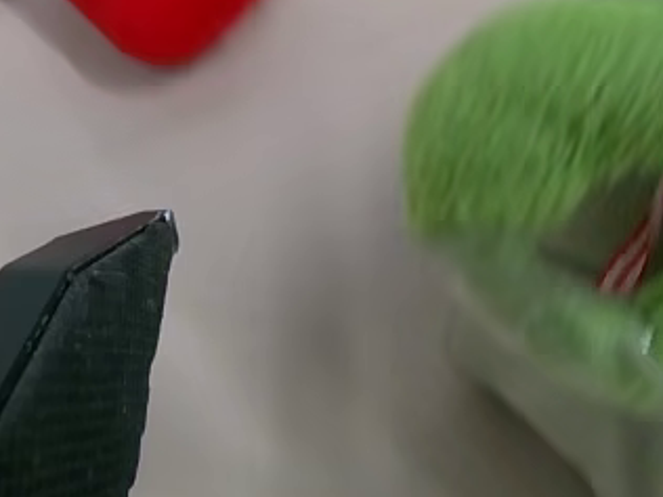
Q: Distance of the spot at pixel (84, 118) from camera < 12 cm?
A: No
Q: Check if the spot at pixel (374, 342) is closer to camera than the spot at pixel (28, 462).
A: No
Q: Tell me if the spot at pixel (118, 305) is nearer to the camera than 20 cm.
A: Yes
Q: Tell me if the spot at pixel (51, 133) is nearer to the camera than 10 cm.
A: No
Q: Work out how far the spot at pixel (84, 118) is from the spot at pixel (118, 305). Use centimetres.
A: 19.3 cm
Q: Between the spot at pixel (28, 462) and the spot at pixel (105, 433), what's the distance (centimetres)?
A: 1.3 cm
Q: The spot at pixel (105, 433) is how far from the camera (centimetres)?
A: 8.1 cm
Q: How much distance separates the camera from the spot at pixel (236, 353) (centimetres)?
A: 20.8 cm
